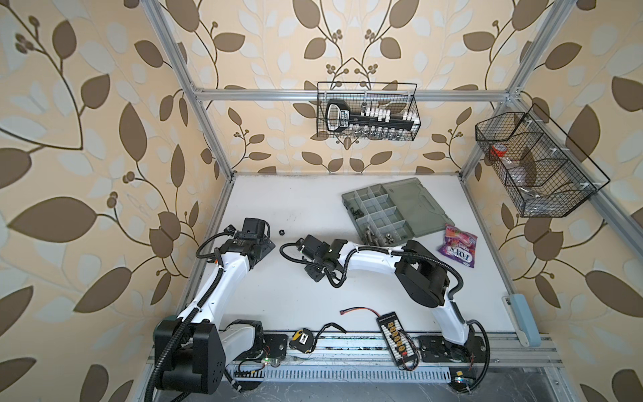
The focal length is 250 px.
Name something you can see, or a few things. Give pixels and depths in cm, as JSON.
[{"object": "yellow black tape measure", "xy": [302, 336], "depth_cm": 74.9}, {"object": "black charger board", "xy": [392, 329], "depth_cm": 77.1}, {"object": "red black cable", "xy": [345, 310], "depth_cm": 82.6}]
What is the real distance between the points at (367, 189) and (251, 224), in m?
0.601
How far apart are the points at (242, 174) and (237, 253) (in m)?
0.750
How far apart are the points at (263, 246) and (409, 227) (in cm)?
57.2
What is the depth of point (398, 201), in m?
1.126
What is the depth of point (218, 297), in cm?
46.9
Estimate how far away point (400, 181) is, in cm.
118.5
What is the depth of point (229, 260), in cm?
55.0
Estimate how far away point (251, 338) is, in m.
0.635
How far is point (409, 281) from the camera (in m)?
0.502
